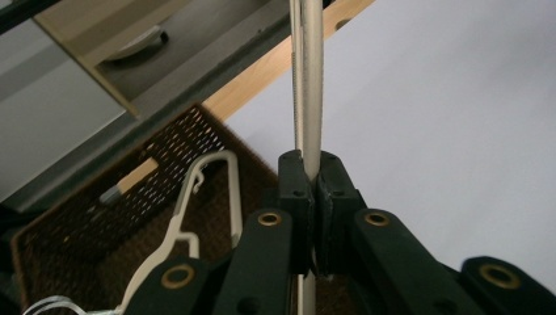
Quick one: depth of the basket at x=84, y=222? Tell me briefly. Answer: It's 35.6 centimetres away.
Quick one: depth of the surface at x=244, y=96? Tell me briefly. Answer: It's 54.6 centimetres away.
Quick one: depth of the surface at x=160, y=26? Tell me briefly. Answer: It's 188.9 centimetres away.
Quick one: depth of the surface at x=185, y=234? Tell me briefly. Answer: It's 34.5 centimetres away.
Quick one: depth of the surface at x=487, y=148? Tell me briefly. Answer: It's 36.9 centimetres away.
